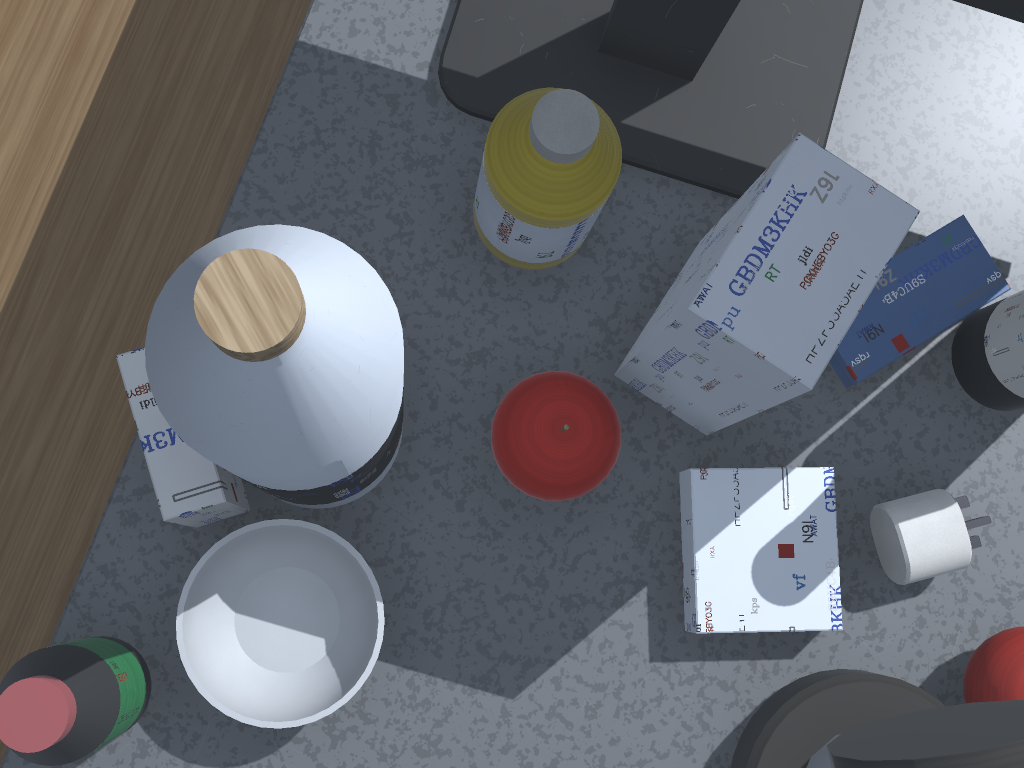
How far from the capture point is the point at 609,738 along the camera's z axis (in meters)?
0.65

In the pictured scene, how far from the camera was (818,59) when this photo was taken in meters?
0.70

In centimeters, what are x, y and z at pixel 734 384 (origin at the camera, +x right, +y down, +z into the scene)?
(10.0, 0.0, 55.7)

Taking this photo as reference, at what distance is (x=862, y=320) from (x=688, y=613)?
18.3 centimetres

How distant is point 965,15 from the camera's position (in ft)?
2.38

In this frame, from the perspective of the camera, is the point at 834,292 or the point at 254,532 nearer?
the point at 834,292

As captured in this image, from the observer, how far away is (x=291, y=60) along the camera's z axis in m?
0.68

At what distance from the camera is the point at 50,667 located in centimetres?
53.5

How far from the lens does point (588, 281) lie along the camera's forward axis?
681mm

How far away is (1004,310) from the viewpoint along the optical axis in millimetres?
640

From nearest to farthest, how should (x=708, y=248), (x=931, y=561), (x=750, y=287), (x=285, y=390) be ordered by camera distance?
(x=285, y=390) → (x=750, y=287) → (x=708, y=248) → (x=931, y=561)

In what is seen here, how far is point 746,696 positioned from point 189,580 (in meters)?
0.29

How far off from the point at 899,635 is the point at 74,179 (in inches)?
29.49

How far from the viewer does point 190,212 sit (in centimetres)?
143.2

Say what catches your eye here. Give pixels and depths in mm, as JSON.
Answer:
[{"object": "box", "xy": [919, 299], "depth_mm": 674}]

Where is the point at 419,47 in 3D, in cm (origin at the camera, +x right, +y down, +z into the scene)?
(-5.1, -18.7, 69.2)

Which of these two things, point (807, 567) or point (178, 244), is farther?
point (178, 244)

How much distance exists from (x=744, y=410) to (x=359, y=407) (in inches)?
9.26
